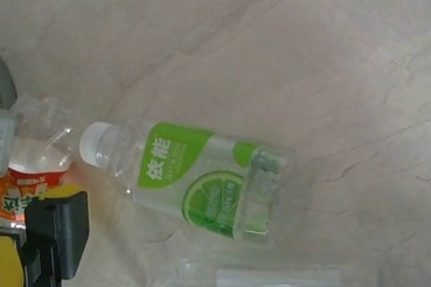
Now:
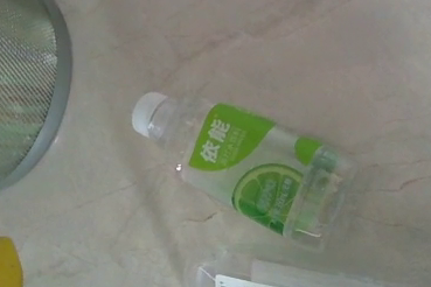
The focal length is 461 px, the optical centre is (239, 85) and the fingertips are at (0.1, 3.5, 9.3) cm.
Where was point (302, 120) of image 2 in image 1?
[242, 126]
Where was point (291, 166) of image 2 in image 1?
[232, 170]
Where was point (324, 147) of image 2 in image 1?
[261, 148]
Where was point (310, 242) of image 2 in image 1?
[260, 240]
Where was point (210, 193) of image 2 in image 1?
[163, 210]
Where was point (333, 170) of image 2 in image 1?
[270, 168]
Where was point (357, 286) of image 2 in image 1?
[309, 274]
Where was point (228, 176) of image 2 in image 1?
[175, 190]
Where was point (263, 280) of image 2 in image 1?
[223, 285]
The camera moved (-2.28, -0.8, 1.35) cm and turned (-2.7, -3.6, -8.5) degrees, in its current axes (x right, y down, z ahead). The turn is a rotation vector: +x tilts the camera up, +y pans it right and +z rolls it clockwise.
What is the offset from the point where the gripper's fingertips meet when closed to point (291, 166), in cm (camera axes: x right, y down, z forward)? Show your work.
Same point in image 1: (232, 170)
Lens distortion: small
Without the rotation = (232, 170) rotated by (2.7, 3.6, 8.5) degrees = (250, 148)
Shift in x = 250 - 291 = -41 px
Pixels from centre = 250 - 239 = 11 px
Depth = (focal length * move right - pixels from centre * move ahead) / shift = (461 * (-2.28) - 11 * 1.35) / (-41) = (-1051.08 - 14.85) / (-41) = -1065.93 / (-41) = 26.0 cm
Right of the camera = (x - centre x) * depth / focal length = (291 - 239) * 26.0 / 461 = 2.9 cm
Down from the camera = (y - centre y) * depth / focal length = (166 - 85) * 26.0 / 461 = 4.6 cm
From the fingertips = (right, down, depth) - fingertips = (2.9, 4.6, 26.0) - (0.1, 3.5, 9.3) = (2.8, 1.1, 16.7) cm
Is that point where the fingertips would close? no
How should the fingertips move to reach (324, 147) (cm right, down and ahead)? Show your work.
Same point in image 1: (261, 148)
Lens distortion: small
Without the rotation = (261, 148) rotated by (2.7, 3.6, 8.5) degrees = (282, 131)
Shift in x = 282 - 324 = -42 px
Pixels from centre = 282 - 239 = 43 px
Depth = (focal length * move right - pixels from centre * move ahead) / shift = (461 * (-2.28) - 43 * 1.35) / (-42) = (-1051.08 - 58.05) / (-42) = -1109.13 / (-42) = 26.4 cm
Right of the camera = (x - centre x) * depth / focal length = (324 - 239) * 26.4 / 461 = 4.9 cm
Down from the camera = (y - centre y) * depth / focal length = (147 - 85) * 26.4 / 461 = 3.6 cm
From the fingertips = (right, down, depth) - fingertips = (4.9, 3.6, 26.4) - (0.1, 3.5, 9.3) = (4.8, 0.1, 17.1) cm
Is that point where the fingertips would close? no
